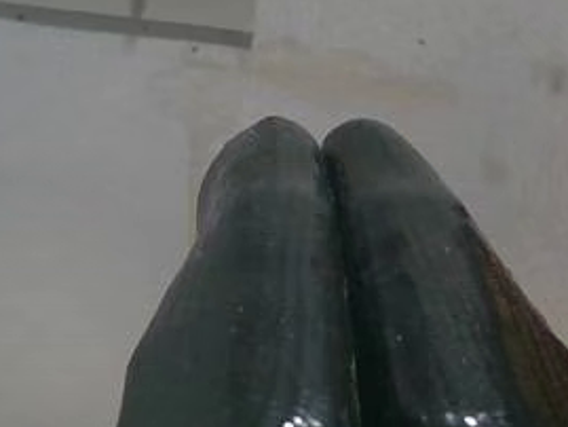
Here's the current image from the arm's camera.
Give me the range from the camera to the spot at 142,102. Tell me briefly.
Its depth is about 0.553 m.
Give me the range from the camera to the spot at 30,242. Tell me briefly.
Its depth is about 0.614 m.
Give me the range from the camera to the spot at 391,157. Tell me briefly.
Its depth is about 0.083 m.
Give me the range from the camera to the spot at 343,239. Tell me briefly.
Its depth is about 0.074 m.
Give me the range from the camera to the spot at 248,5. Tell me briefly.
Its depth is about 0.513 m.
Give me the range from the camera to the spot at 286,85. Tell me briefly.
Its depth is about 0.531 m.
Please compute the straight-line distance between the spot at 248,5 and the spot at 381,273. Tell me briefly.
approx 0.465 m
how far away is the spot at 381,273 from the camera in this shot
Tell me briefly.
Depth: 0.068 m.
